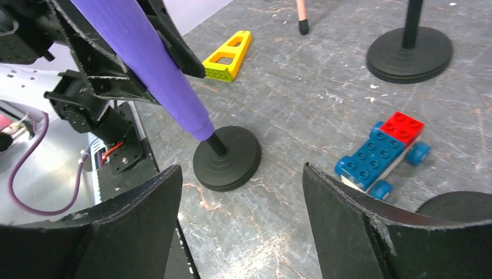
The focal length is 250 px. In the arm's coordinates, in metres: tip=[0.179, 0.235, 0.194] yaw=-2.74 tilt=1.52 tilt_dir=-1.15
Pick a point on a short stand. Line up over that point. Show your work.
Short stand: pixel (409, 56)
Spot straight below the gripper: (299, 243)
Error right in the image ~ 0.191 m
Error up in the image ~ 0.230 m
Image right, in the arm's axes = (cos(yaw), sin(yaw)) = (cos(-2.74), sin(-2.74)) = (-0.920, -0.391)
Image up, in the arm's axes = (-sin(yaw), cos(yaw)) = (0.391, -0.920)
Move = error right * image right + error up * image up = 0.191 * (-0.920, -0.391) + 0.230 * (0.391, -0.920) = (-0.086, -0.286) m
Goal = tip + move = (0.179, 0.235) + (-0.086, -0.286) = (0.093, -0.051) m
Length of the move = sqrt((-0.086)**2 + (-0.286)**2) = 0.299 m
Lined up before moving (within 0.02 m)? 0.299 >= 0.02, so no
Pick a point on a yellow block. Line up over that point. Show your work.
Yellow block: pixel (223, 72)
Spot straight below the gripper: (299, 243)
Error right in the image ~ -0.103 m
Error up in the image ~ 0.321 m
Image right, in the arm's axes = (cos(yaw), sin(yaw)) = (cos(-2.74), sin(-2.74)) = (-0.920, -0.391)
Image up, in the arm's axes = (-sin(yaw), cos(yaw)) = (0.391, -0.920)
Move = error right * image right + error up * image up = -0.103 * (-0.920, -0.391) + 0.321 * (0.391, -0.920) = (0.220, -0.255) m
Goal = tip + move = (0.179, 0.235) + (0.220, -0.255) = (0.399, -0.020) m
Length of the move = sqrt(0.220**2 + (-0.255)**2) = 0.337 m
Lined up before moving (within 0.02 m)? 0.337 >= 0.02, so no
